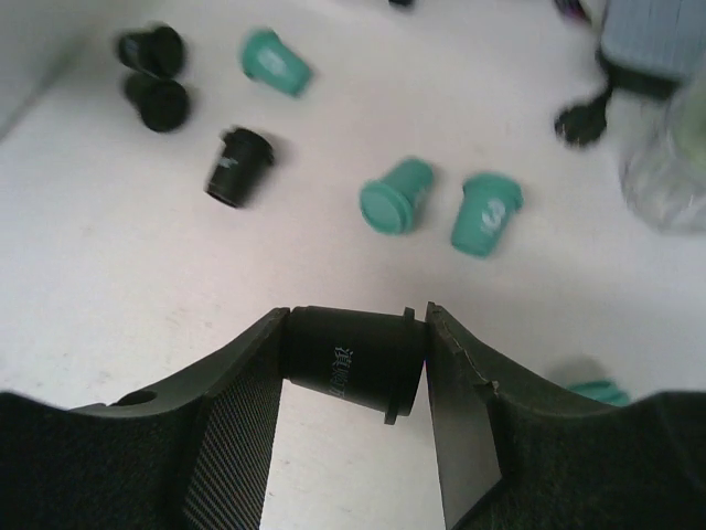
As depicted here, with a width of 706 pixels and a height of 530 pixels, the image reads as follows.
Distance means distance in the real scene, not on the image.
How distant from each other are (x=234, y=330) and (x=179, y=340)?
0.105 feet

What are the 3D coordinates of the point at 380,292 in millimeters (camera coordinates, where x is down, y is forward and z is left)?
(14, 256, -14)

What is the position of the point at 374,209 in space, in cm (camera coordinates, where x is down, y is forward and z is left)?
(-3.4, 25.4, -1.1)

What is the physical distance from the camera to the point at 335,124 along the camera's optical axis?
0.998 feet

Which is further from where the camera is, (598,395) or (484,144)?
(484,144)

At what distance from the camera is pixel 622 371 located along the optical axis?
23.5 centimetres

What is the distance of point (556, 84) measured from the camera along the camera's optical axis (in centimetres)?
31.2

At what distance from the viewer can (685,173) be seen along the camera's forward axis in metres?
0.225

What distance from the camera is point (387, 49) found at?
33.0 cm

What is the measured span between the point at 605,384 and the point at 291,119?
0.827ft

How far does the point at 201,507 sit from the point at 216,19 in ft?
1.238

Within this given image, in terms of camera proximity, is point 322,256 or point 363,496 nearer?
point 363,496

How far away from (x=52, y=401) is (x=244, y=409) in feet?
0.694

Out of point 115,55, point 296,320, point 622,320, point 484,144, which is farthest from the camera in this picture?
point 115,55

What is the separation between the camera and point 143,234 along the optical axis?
274mm

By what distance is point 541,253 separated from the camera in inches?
10.34

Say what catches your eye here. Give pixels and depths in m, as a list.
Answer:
- black capsule (344, 367): 0.128 m

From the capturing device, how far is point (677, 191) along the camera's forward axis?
0.777 ft
